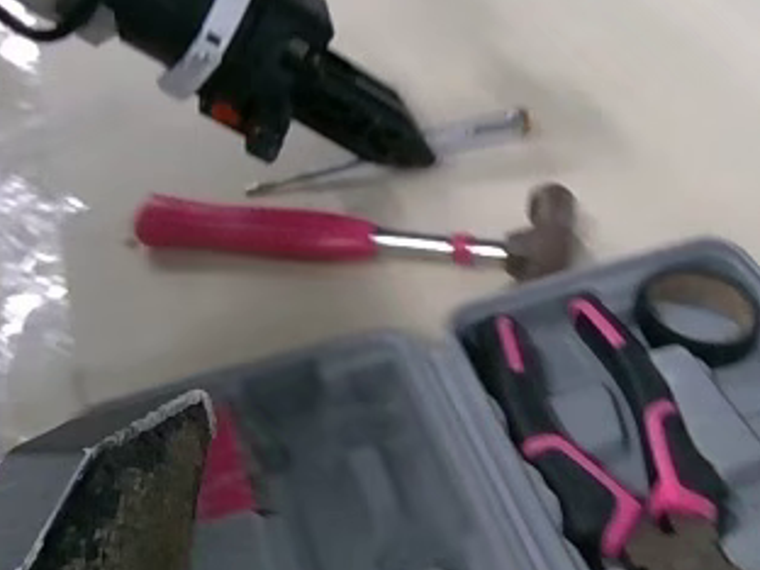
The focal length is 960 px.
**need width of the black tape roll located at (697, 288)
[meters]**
0.041 m

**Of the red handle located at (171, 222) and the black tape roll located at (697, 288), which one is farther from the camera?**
the red handle

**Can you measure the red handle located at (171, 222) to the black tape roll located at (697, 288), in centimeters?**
20.8 cm

